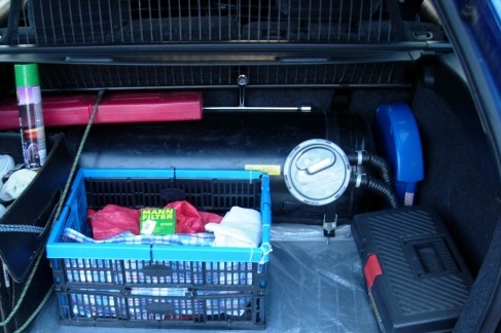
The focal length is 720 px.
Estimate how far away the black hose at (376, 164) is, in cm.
187.0
